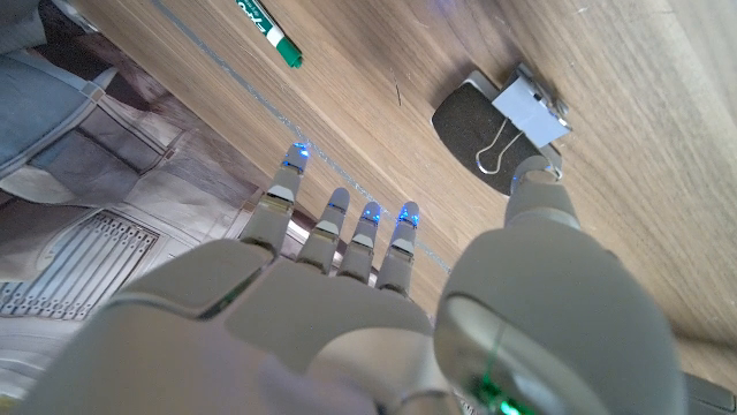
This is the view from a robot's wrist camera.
Question: What's the distance to the paper clamp at 513,115 from the camera position?
A. 13 cm
B. 19 cm
Answer: B.

Question: How much distance separates the camera from the spot at pixel 514,117?
A. 19 cm
B. 5 cm
C. 9 cm
Answer: A.

Question: Taking 35 cm as the threshold, is the spot at pixel 546,92 beyond it from the camera?
A. No
B. Yes
Answer: A.

